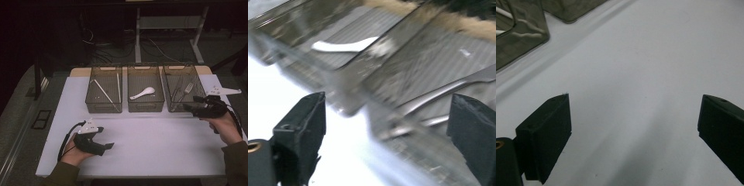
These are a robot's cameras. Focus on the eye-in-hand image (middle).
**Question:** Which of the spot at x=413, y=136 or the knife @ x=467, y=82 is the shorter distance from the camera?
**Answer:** The spot at x=413, y=136 is closest.

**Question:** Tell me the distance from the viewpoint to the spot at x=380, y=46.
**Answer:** Around 22.3 centimetres.

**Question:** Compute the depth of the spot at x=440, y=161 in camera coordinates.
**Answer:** I'd say 16.5 centimetres.

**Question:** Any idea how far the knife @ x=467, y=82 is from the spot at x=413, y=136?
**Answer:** Around 14.4 centimetres.

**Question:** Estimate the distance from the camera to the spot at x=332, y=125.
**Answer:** Close to 23.6 centimetres.

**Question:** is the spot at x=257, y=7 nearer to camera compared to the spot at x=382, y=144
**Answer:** No.

